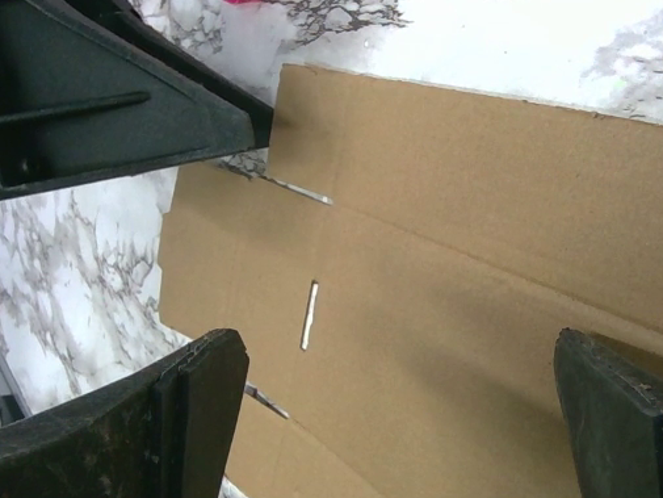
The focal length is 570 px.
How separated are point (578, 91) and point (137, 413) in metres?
0.13

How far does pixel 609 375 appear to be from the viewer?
100mm

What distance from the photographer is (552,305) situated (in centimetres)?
14.9

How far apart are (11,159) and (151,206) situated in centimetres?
14.7

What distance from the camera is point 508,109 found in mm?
160

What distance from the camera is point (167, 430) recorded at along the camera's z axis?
0.11 metres

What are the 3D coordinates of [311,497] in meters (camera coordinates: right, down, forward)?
(-0.007, 0.100, 0.230)

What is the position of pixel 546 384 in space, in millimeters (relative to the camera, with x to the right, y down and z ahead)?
(59, 37, 149)

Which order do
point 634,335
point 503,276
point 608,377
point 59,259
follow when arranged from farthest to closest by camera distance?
point 59,259 > point 503,276 > point 634,335 > point 608,377

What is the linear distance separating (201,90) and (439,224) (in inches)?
3.50

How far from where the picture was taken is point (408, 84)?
0.625 ft

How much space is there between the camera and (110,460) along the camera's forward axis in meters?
0.09

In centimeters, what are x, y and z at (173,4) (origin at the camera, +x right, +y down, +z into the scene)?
(-8.3, -13.1, 32.5)

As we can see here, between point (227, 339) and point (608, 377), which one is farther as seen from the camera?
point (227, 339)

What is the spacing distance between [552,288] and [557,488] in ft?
0.18

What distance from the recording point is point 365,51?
0.21 meters

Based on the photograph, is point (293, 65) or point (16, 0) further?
point (293, 65)

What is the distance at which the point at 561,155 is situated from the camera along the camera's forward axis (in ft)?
0.48

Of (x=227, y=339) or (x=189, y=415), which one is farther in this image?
(x=227, y=339)

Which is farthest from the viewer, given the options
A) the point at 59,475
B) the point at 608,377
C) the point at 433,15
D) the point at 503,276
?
the point at 433,15

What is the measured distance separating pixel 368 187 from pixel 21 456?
0.15 meters

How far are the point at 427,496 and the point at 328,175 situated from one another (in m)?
0.12

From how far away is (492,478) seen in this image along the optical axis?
0.534ft
